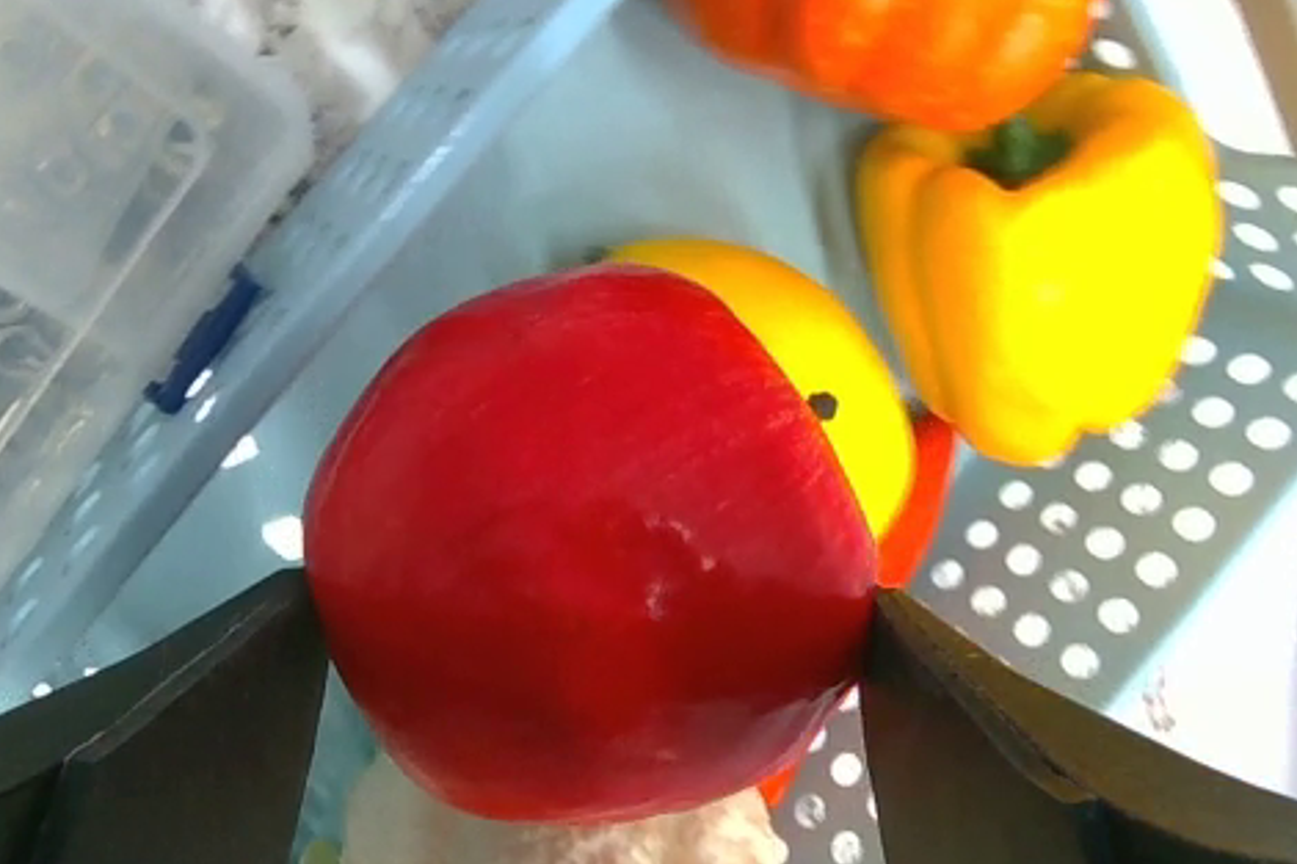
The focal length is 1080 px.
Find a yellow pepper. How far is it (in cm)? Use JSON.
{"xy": [1038, 247], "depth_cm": 21.8}
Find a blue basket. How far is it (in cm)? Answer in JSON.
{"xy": [1080, 561], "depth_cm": 27.6}
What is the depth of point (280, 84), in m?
0.203
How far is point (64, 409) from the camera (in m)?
0.199
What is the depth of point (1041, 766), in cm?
8.5
